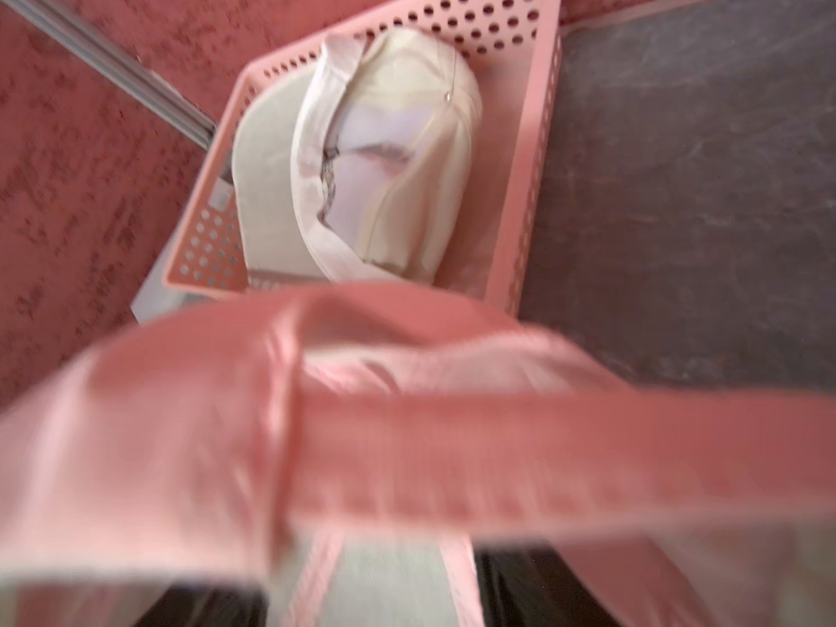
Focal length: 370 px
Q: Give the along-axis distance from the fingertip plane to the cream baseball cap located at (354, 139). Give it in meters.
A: 0.291
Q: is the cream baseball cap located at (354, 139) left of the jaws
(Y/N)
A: Y
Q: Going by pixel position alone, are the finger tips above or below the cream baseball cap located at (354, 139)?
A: below
